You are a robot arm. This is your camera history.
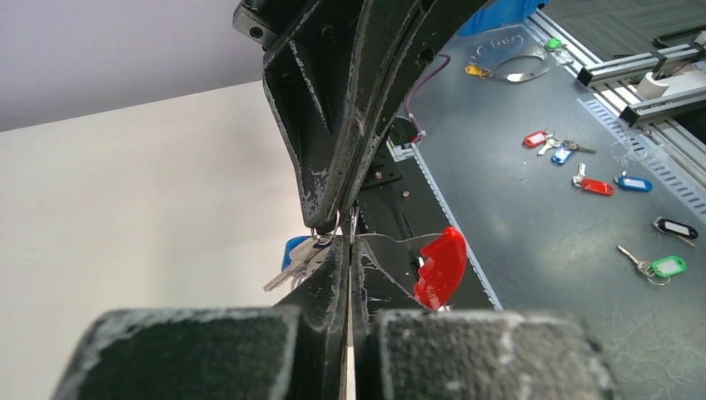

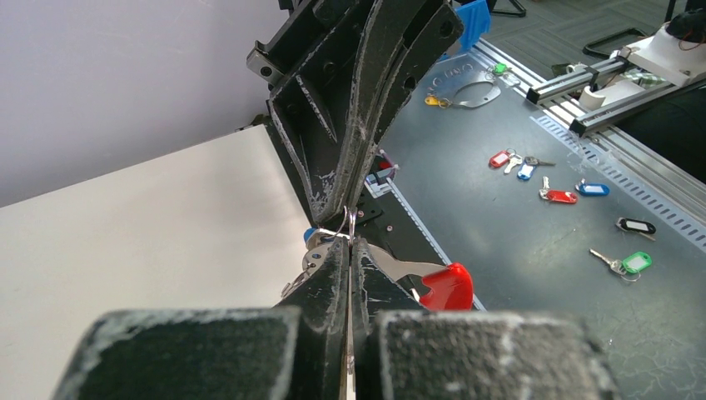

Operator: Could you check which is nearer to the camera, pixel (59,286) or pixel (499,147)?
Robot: Pixel (59,286)
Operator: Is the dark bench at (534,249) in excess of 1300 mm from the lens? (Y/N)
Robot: N
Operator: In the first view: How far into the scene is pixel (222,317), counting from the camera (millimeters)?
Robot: 34 mm
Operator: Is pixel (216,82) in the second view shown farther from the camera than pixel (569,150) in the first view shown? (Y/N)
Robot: Y
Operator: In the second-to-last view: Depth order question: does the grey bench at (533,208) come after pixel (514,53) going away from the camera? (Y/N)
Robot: N
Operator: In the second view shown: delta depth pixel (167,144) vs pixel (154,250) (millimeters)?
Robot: 205 mm
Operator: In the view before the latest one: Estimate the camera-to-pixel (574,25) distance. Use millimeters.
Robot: 2309 mm
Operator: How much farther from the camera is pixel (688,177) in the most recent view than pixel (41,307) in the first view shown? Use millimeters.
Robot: 129 mm
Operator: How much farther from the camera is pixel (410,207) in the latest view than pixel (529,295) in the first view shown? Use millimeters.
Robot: 148 mm
